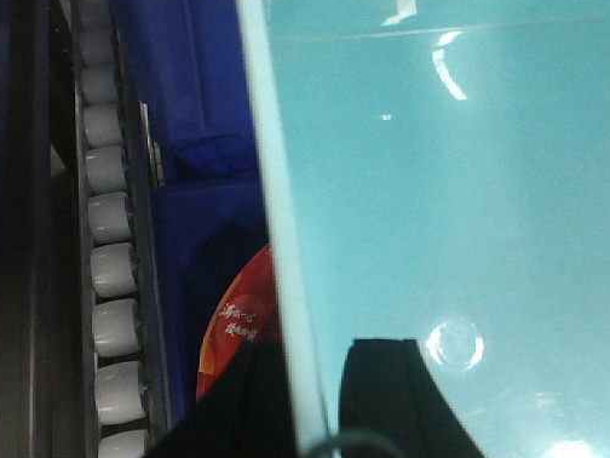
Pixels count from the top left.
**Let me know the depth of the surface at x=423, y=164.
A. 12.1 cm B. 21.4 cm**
B. 21.4 cm

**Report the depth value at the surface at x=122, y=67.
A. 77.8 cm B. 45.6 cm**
B. 45.6 cm

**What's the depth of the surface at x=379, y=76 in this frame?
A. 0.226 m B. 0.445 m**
A. 0.226 m

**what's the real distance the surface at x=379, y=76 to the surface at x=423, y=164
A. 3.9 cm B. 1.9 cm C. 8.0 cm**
A. 3.9 cm

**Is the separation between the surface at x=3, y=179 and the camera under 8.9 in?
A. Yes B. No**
B. No

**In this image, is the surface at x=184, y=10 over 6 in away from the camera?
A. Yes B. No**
A. Yes

